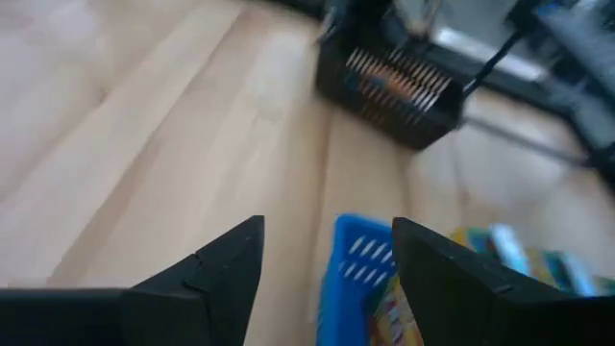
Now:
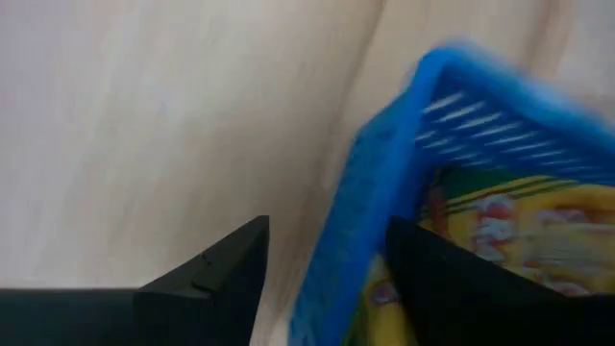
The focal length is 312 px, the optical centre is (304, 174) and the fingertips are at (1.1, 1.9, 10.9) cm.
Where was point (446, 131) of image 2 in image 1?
[362, 262]
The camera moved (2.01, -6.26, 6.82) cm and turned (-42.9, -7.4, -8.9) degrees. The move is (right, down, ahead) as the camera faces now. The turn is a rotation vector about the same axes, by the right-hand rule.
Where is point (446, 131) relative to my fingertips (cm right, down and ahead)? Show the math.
Match in image 1: (362, 262)
Lens distortion: small
Without the rotation = (362, 262) rotated by (42.9, 7.4, 8.9) degrees = (417, 27)
Disparity in y = 27 - 131 = -104 px
Pixels from centre = 27 - 174 = -147 px
Depth = (focal length * move down - pixels from centre * move ahead) / disparity = (312 * (-6.26) - (-147) * 6.82) / (-104) = (-1953.12 - (-1002.54)) / (-104) = -950.58 / (-104) = 9.1 cm
Right of the camera = (x - centre x) * depth / focal length = (446 - 304) * 9.1 / 312 = 4.1 cm
Down from the camera = (y - centre y) * depth / focal length = (131 - 174) * 9.1 / 312 = -1.3 cm
Offset = (right, down, depth) - fingertips = (4.1, -1.3, 9.1) - (1.1, 1.9, 10.9) = (3.0, -3.2, -1.8) cm
Between the fingers? no
